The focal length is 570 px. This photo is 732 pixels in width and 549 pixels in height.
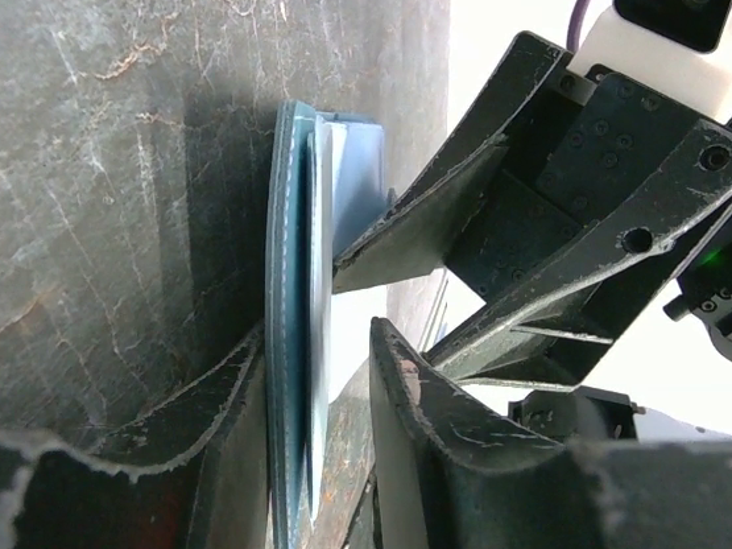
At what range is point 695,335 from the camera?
0.656 m

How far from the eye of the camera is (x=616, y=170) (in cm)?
20.8

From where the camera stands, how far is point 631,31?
208mm

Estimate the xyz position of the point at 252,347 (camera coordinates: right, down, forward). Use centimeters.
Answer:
(-2.4, 1.5, 11.8)

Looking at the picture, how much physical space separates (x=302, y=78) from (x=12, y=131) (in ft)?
0.381

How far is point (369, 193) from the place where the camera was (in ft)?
0.679

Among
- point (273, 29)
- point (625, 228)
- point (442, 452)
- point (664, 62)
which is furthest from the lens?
point (664, 62)

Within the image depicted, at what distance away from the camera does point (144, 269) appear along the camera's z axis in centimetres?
10.4

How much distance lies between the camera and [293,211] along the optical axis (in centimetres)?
12.1

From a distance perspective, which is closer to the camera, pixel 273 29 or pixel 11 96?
pixel 11 96

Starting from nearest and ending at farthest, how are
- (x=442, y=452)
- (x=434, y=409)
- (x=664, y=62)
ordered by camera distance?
(x=442, y=452), (x=434, y=409), (x=664, y=62)

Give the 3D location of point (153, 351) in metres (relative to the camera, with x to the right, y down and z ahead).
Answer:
(-0.041, 0.015, 0.108)

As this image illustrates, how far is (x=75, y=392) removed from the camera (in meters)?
0.088

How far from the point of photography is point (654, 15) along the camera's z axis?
201 mm

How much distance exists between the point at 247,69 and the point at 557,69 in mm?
121

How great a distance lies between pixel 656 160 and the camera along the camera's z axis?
0.657 ft

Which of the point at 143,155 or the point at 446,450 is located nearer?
the point at 446,450

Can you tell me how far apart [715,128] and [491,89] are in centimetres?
7.4

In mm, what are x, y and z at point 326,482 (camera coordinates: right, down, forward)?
(-17, 85, 234)

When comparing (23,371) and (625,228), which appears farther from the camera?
(625,228)

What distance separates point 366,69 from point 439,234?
0.086 m

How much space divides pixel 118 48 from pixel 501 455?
0.086 metres

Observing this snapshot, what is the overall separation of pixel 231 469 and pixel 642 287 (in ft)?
0.559
